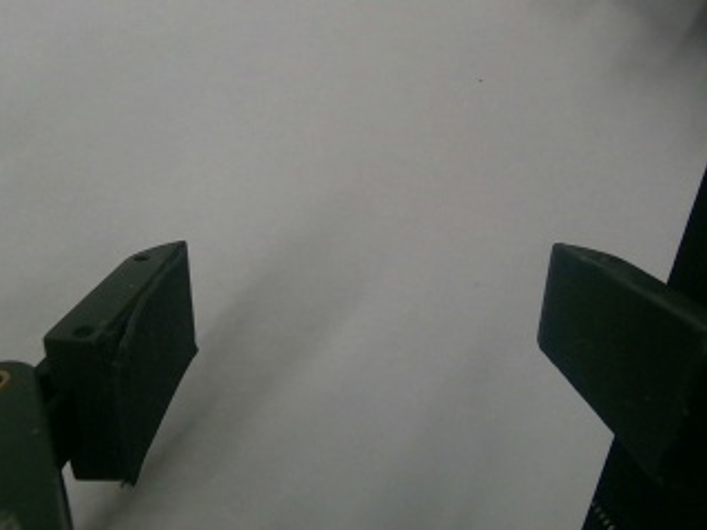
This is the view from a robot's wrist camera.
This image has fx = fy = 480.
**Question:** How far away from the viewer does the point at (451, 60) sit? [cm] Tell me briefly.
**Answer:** The camera sees the point at (451, 60) at a depth of 21.3 centimetres.

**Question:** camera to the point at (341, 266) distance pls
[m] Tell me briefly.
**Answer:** From the viewpoint of this photo, the point at (341, 266) is 0.157 metres away.

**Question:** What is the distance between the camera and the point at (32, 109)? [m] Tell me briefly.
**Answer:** The distance from the camera to the point at (32, 109) is 0.139 metres.

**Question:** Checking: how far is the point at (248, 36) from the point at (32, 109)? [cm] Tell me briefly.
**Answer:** Measured point to point, the point at (248, 36) and the point at (32, 109) are 8.0 centimetres apart.

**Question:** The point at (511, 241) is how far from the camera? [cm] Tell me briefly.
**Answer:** Looking through the camera, the point at (511, 241) is about 18.7 centimetres away.

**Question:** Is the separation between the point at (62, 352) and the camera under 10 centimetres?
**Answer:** yep

